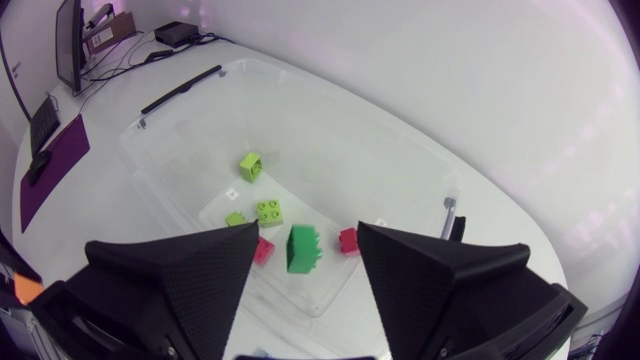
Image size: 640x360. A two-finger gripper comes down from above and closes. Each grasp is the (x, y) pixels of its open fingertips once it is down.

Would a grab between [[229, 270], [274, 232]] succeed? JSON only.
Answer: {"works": false, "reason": "misses"}

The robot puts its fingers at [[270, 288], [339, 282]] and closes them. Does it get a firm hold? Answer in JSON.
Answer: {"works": false, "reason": "misses"}

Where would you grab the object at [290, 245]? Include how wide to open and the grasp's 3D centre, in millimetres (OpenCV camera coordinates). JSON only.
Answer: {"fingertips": [[274, 253], [329, 253]], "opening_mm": 50, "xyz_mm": [-8, 77, 196]}

